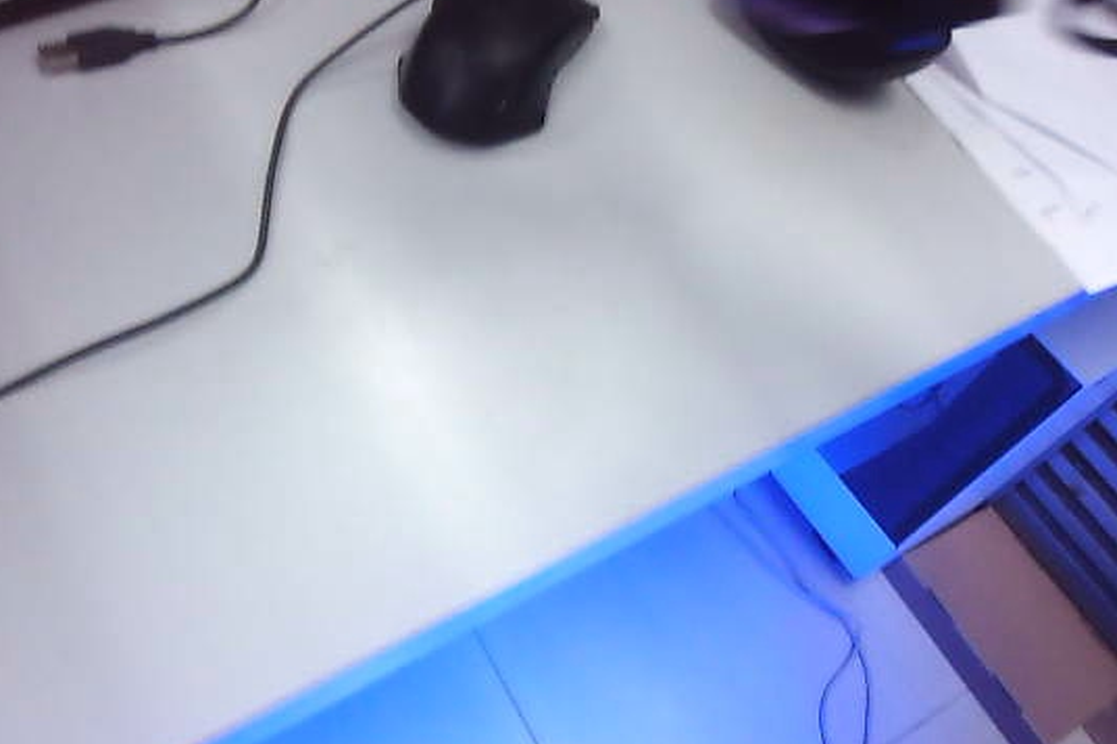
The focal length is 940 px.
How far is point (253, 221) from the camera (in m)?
0.360
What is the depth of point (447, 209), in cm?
38.3
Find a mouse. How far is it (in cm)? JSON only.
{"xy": [503, 28], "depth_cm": 39.3}
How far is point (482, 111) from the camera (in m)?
0.391
